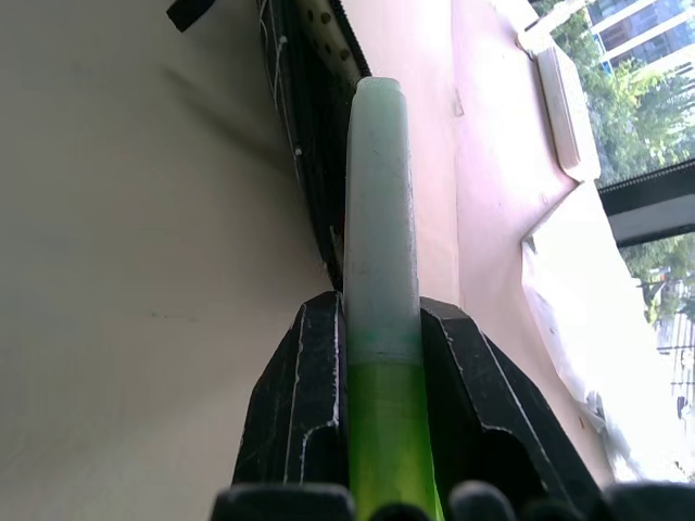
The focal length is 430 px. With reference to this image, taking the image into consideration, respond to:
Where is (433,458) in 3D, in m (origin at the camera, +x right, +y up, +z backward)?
(0.017, -0.037, -0.080)

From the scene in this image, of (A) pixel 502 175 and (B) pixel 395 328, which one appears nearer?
(B) pixel 395 328

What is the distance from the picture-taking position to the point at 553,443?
0.194 feet

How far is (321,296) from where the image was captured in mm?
96

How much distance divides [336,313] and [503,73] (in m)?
0.57

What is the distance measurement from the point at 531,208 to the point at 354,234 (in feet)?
1.50

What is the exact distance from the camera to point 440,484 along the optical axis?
76mm

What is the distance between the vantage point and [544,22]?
61.5 centimetres

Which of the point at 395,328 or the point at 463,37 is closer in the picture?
the point at 395,328

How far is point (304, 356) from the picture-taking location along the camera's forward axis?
0.07m

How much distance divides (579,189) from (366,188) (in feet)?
1.92

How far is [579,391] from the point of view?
0.43 meters

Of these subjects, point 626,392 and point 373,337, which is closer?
point 373,337

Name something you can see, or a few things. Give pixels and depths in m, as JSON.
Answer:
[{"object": "highlighter", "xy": [379, 240], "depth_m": 0.097}]

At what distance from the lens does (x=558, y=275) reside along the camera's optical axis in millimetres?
435

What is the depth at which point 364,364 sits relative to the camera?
84 mm

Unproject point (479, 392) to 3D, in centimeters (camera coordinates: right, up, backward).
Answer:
(2.1, -2.0, -6.4)

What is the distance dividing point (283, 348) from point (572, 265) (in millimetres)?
479
